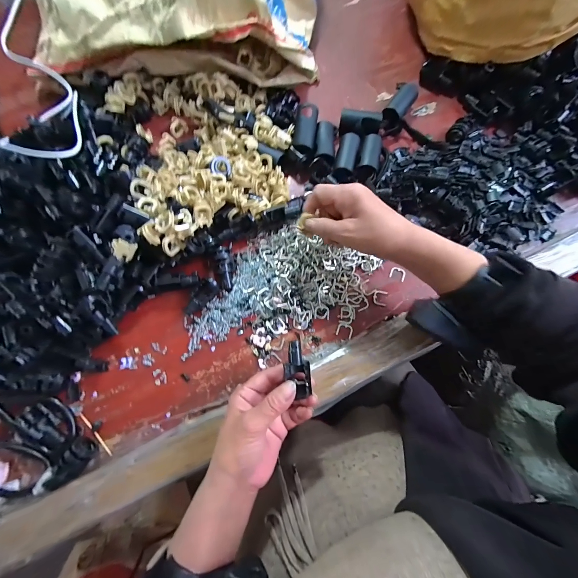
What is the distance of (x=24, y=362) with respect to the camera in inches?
11.43

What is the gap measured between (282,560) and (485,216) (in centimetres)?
43.7

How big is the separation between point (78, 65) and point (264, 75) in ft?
0.921

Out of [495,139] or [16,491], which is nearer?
[16,491]

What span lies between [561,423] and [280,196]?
1.181 ft

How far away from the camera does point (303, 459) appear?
1.043 ft

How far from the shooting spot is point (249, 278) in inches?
13.64

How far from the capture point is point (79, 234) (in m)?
0.319

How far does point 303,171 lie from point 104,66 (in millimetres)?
341

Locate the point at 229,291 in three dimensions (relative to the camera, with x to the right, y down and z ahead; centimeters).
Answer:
(-7.6, 0.3, 34.1)

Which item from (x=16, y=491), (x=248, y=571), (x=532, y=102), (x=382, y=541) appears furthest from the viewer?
(x=532, y=102)

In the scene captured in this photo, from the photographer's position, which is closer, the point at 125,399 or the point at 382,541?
the point at 382,541

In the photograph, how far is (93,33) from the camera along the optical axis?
1.239ft

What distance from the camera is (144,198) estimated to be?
0.339 m

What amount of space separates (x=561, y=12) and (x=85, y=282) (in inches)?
25.96

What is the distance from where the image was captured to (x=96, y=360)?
32.2cm

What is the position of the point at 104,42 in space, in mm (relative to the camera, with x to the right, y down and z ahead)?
(-260, -346, 377)

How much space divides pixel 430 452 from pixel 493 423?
191 millimetres

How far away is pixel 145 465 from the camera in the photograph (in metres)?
0.280

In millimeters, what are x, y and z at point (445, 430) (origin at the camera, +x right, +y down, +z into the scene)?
(197, 178, 338)

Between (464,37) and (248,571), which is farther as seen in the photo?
(464,37)

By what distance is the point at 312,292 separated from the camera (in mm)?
339

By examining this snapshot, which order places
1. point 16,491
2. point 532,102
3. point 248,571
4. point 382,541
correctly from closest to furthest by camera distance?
1. point 382,541
2. point 248,571
3. point 16,491
4. point 532,102
